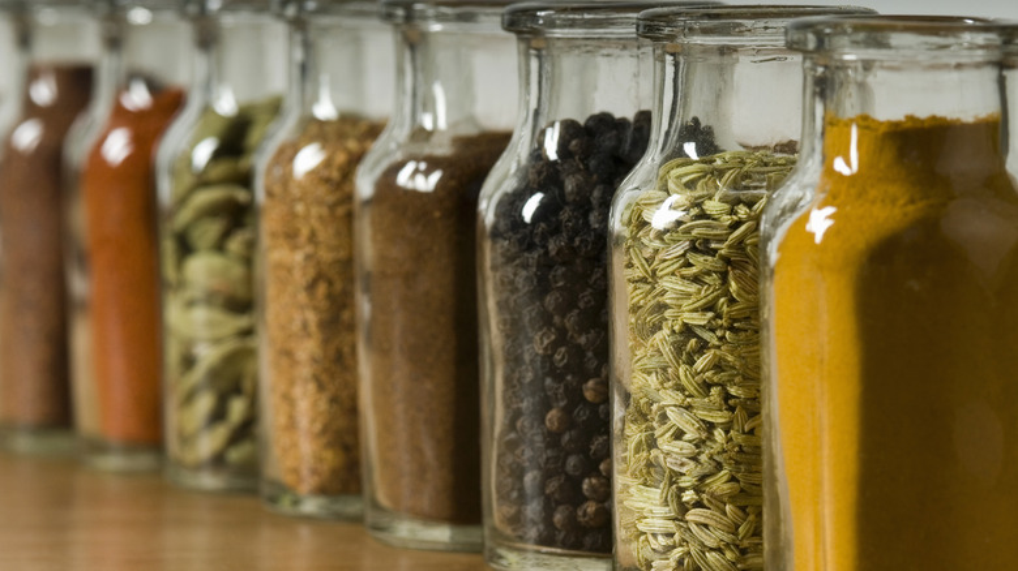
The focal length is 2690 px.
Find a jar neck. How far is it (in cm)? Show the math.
Location: (906, 115)
Opposite edges: (807, 112), (1000, 120)
Apparent size = √((1000 − 807)² + (120 − 112)²) = 193 px
True size ≈ 3.0 cm
Distance = focal length × true size ÷ apparent size = 2690 × 3.0 ÷ 193 = 41.8 cm
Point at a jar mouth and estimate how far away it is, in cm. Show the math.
Location: (899, 34)
Opposite edges: (787, 34), (1017, 34)
Apparent size = 1017 − 787 = 230 px
True size ≈ 3.5 cm
Distance = focal length × true size ÷ apparent size = 2690 × 3.5 ÷ 230 = 40.9 cm
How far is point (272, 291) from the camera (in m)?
0.550
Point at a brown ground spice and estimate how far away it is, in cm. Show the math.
Location: (426, 333)
Opposite edges: (422, 516), (430, 157)
Apparent size = √((430 − 422)² + (516 − 157)²) = 359 px
True size ≈ 6.9 cm
Distance = focal length × true size ÷ apparent size = 2690 × 6.9 ÷ 359 = 51.7 cm
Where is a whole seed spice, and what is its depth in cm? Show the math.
Location: (559, 334)
Opposite edges: (543, 545), (570, 123)
Apparent size = √((570 − 543)² + (545 − 123)²) = 423 px
True size ≈ 7.6 cm
Distance = focal length × true size ÷ apparent size = 2690 × 7.6 ÷ 423 = 48.3 cm
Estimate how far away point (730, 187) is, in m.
0.449
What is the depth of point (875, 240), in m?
0.410
